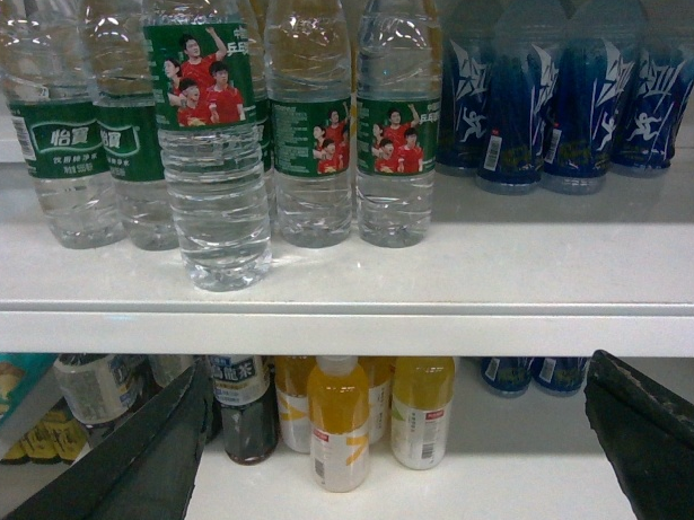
closer to camera: the spot at (220, 419) or the spot at (341, 303)?
The spot at (341, 303).
Distance of the spot at (686, 320) from the lens (millimeters)?
291 millimeters.
Checking: how far is the spot at (465, 498) from my camera right now (millimeters)?
486 millimeters.
Estimate depth: the spot at (466, 337). Give it in millimeters.
298 millimeters.
what's the real distance the spot at (341, 303) to the spot at (686, 320)
Give it in millimeters.
229 millimeters.
camera to the spot at (71, 390) distance pls
Give it in millimeters.
438 millimeters.
